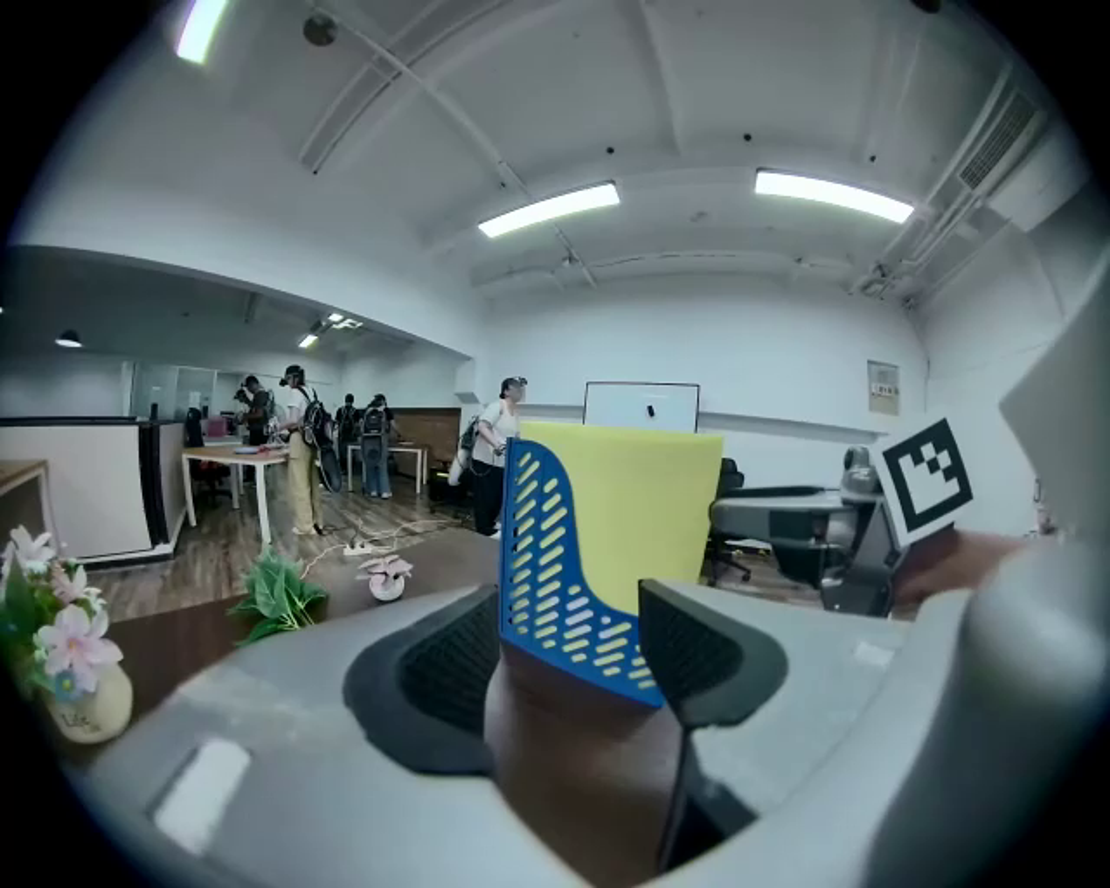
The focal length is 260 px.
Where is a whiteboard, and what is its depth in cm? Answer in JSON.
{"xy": [618, 404], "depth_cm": 267.4}
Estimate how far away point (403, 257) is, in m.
2.249
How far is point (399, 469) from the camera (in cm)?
452.0
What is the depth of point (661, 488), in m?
0.243
